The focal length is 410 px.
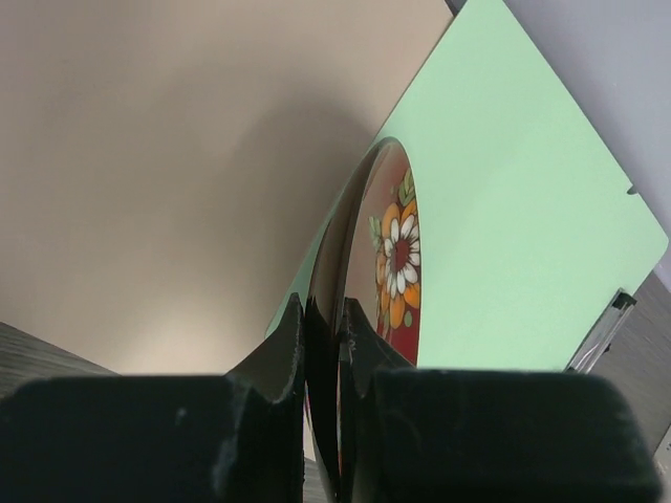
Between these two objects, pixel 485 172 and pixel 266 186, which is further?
pixel 485 172

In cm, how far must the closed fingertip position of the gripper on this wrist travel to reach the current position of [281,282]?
6.4

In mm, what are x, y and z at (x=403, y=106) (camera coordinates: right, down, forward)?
(34, -76, 210)

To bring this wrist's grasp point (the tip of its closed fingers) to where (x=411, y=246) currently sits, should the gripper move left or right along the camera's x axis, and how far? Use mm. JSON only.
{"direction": "right", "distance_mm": 44}

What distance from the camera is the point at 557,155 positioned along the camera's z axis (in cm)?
27.2

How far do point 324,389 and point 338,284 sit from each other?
0.028 meters

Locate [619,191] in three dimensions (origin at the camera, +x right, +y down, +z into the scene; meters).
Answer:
(0.220, -0.049, 0.317)

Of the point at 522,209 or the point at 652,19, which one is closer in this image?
the point at 652,19

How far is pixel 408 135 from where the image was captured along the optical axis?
0.216 m

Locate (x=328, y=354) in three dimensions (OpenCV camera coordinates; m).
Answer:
(-0.002, 0.026, 0.106)

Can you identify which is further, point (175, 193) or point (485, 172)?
point (485, 172)

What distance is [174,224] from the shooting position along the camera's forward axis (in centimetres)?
17.7

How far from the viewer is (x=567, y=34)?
226mm

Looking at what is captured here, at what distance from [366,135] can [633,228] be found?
10.84 inches

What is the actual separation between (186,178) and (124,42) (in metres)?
0.055

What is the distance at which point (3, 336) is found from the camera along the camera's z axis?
0.158 meters

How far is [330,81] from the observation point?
194mm

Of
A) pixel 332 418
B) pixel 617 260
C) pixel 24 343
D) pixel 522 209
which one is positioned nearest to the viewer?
pixel 332 418

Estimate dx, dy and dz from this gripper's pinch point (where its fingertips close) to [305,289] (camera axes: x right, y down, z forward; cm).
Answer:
(-1.3, 0.0, 6.5)

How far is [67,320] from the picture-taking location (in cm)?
16.7

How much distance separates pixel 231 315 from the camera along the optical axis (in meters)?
0.200

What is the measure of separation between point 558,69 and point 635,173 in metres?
0.129

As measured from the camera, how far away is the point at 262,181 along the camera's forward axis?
7.52 inches

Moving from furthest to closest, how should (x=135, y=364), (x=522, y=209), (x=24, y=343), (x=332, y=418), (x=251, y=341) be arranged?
(x=522, y=209) → (x=251, y=341) → (x=135, y=364) → (x=24, y=343) → (x=332, y=418)

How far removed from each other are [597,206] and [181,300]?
0.303 m

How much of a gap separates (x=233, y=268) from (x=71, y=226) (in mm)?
67

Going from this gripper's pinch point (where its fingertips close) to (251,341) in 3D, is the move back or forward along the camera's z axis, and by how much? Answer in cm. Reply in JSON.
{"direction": "forward", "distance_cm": 5.9}
